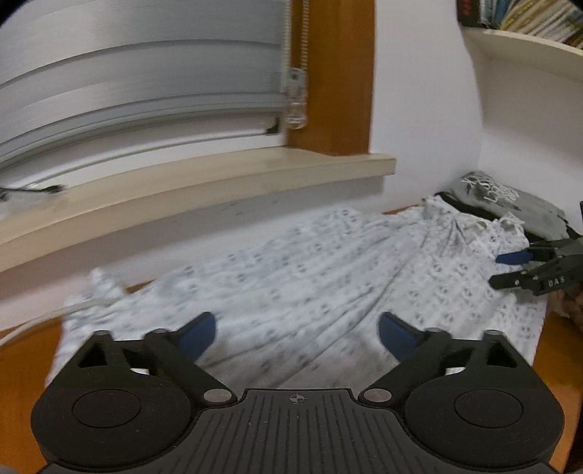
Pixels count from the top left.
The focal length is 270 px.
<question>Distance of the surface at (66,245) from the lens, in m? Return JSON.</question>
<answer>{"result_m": 0.178}</answer>
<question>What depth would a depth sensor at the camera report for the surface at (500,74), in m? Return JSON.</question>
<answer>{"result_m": 0.545}</answer>
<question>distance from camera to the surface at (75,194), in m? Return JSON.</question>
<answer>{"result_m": 0.221}</answer>
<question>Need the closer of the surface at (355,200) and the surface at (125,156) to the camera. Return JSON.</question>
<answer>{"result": "surface at (125,156)"}</answer>
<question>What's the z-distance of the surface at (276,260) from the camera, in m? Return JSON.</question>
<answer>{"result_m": 0.311}</answer>
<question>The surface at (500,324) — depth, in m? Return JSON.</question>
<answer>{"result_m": 0.223}</answer>
